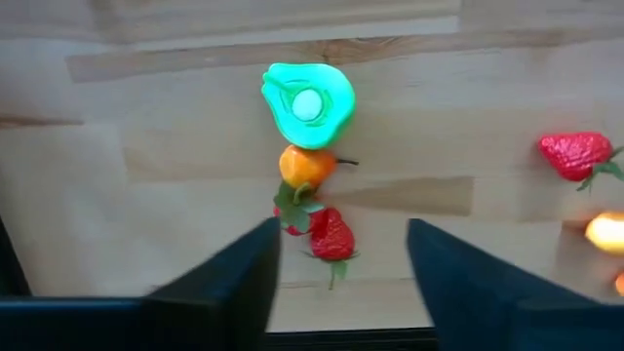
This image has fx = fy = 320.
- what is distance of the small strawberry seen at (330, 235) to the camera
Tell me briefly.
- Around 0.212 m.
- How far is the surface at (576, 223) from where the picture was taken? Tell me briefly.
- Somewhere near 0.232 m.
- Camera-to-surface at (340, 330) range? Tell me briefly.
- Depth: 0.264 m.
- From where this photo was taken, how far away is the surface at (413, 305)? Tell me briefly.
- 0.256 m.
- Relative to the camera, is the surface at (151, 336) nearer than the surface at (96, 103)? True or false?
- true
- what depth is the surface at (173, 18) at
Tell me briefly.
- I'd say 0.190 m.
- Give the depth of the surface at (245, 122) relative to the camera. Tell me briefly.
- The surface at (245, 122) sits about 0.210 m away.
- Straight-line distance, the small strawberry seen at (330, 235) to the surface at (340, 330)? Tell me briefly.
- ~0.104 m
